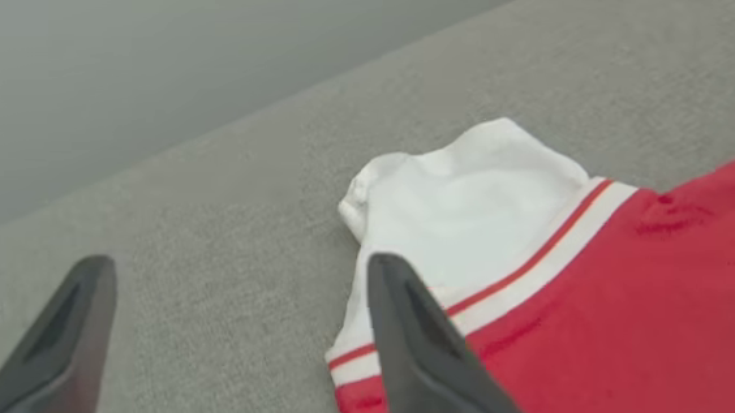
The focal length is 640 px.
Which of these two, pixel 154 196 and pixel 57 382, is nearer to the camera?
pixel 57 382

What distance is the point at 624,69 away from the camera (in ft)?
1.319

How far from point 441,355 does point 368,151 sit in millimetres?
286

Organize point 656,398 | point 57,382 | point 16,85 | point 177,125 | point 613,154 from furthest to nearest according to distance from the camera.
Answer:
point 177,125 > point 16,85 > point 613,154 > point 656,398 > point 57,382

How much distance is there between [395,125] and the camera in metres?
0.385

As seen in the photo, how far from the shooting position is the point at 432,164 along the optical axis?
13.44 inches

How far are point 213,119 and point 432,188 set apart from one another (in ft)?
1.280

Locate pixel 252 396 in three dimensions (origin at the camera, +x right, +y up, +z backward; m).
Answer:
(-0.048, -0.081, -0.264)

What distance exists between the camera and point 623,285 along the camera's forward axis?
0.293m

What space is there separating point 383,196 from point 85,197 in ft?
0.615

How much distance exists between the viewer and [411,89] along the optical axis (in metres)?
0.412

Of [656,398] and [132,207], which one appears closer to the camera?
[656,398]

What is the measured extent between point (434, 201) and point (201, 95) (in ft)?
1.256

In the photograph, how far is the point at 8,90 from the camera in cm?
51.6

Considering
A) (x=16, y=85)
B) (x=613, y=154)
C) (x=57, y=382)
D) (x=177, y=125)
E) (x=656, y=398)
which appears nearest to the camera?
(x=57, y=382)

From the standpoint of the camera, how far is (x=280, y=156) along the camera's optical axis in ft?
1.226

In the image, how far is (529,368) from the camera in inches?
10.56

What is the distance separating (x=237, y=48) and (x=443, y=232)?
0.387 meters

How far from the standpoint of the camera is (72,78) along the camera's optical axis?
542mm

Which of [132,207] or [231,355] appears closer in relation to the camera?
[231,355]

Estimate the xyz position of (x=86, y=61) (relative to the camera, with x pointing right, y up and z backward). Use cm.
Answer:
(-25.0, 13.3, -54.0)

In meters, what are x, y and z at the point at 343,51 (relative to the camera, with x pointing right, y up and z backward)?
(-0.027, 0.163, -0.686)

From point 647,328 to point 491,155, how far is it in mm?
105
